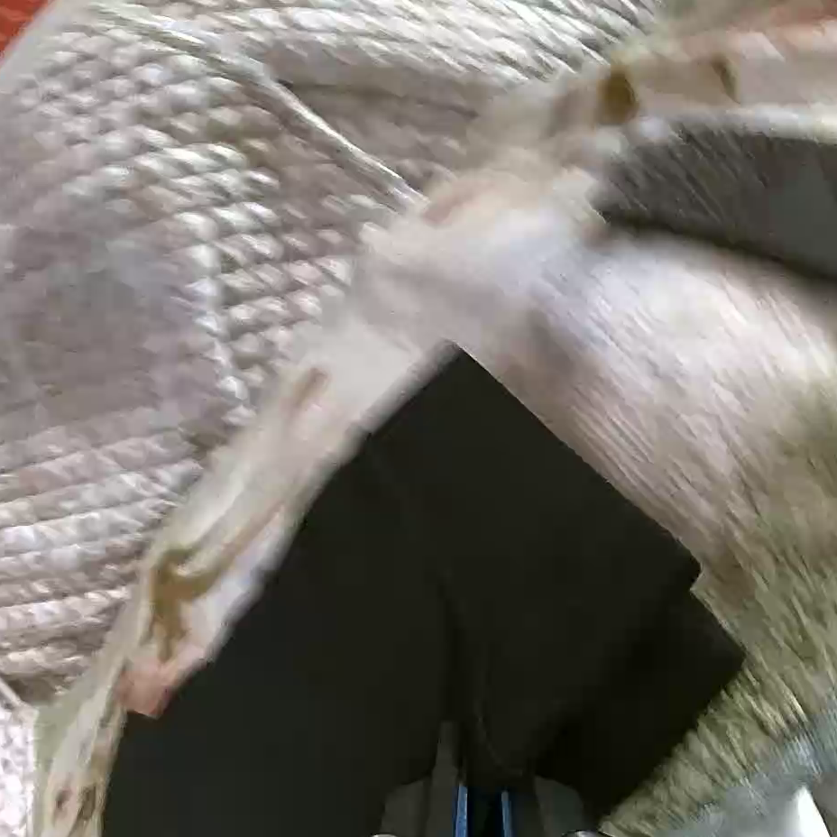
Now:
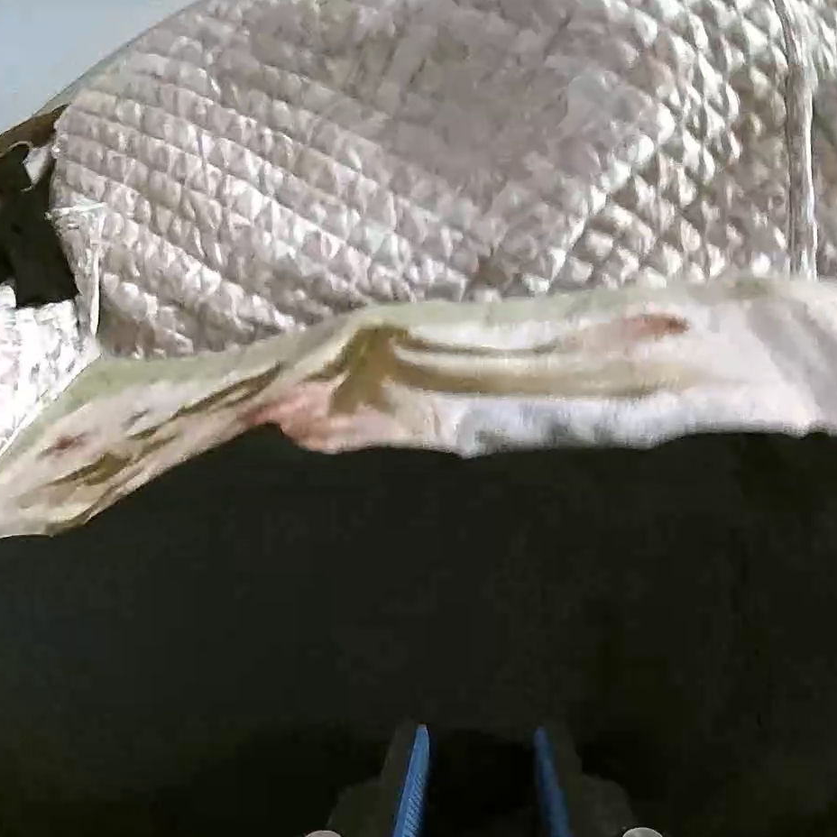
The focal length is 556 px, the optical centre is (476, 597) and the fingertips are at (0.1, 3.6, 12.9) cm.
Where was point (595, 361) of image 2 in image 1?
[274, 471]
